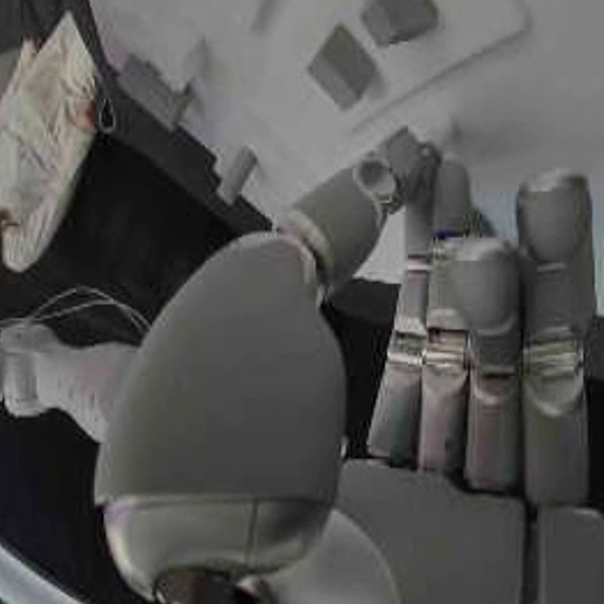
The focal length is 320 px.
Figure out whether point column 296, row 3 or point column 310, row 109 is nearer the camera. I'd say point column 296, row 3.
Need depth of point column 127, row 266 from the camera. About 92.9 centimeters.
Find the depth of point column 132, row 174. 88.5 centimeters.
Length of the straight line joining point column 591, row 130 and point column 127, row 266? That's roughly 108.0 centimeters.
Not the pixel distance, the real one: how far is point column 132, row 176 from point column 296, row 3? It comes to 96.1 centimeters.
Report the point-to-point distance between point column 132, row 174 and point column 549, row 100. Around 105.0 centimeters, point to point.
